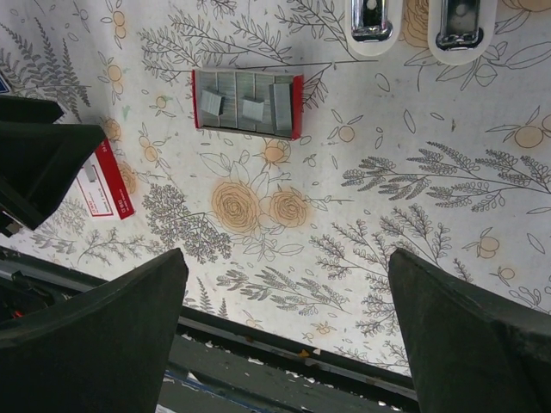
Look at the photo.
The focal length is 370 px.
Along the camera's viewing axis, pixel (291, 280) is 10.6 in out.
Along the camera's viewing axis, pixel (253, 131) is 9.0 in out.
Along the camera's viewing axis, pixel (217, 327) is 13.0 in out.
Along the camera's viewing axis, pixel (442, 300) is 3.7 in out.
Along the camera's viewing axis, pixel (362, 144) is 8.2 in out.
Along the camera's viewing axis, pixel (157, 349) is 4.6 in out.
